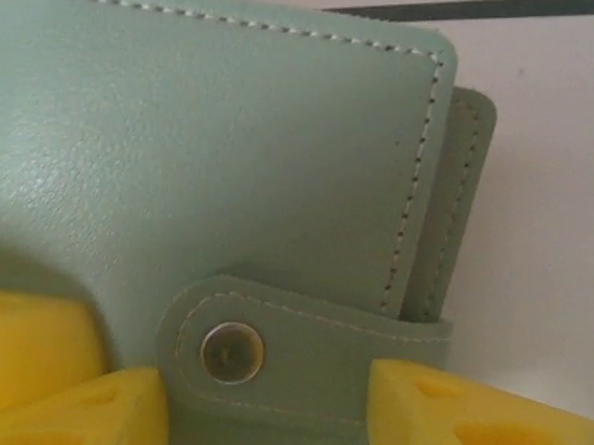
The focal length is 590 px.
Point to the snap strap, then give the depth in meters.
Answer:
(285, 348), 0.089 meters

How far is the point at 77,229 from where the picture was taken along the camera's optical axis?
0.086 m

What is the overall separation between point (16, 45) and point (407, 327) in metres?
0.070

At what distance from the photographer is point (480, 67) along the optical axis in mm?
120

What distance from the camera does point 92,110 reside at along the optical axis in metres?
0.081

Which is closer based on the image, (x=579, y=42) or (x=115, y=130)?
(x=115, y=130)

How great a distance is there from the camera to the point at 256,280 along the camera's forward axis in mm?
88

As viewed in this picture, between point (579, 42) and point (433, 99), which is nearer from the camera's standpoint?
point (433, 99)

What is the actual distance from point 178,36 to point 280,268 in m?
0.037

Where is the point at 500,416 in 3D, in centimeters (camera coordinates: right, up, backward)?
(2.5, -2.4, -7.5)

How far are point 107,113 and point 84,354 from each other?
0.122ft

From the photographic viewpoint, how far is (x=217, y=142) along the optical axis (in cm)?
8.4

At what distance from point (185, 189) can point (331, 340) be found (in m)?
0.031

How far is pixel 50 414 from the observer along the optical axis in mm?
73

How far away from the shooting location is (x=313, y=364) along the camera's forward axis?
0.089 metres

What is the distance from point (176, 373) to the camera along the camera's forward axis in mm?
89

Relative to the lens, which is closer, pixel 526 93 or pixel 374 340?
pixel 374 340

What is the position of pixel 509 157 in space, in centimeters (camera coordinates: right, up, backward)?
(4.2, 1.3, -11.7)
